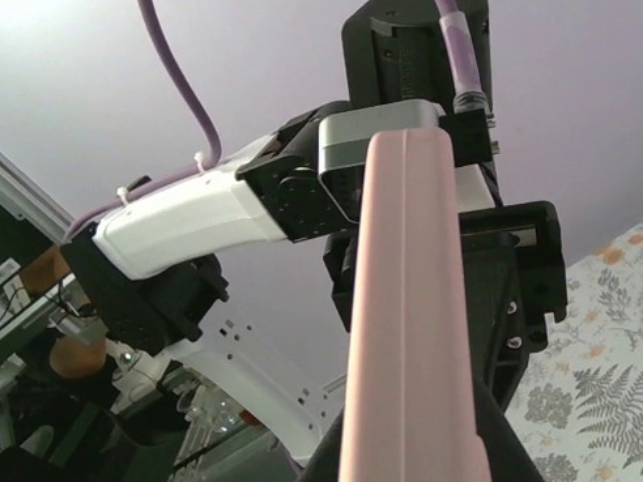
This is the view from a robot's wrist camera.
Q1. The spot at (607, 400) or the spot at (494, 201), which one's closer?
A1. The spot at (494, 201)

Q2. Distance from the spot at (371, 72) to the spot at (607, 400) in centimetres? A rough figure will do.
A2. 47cm

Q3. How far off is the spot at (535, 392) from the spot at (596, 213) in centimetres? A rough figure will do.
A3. 30cm

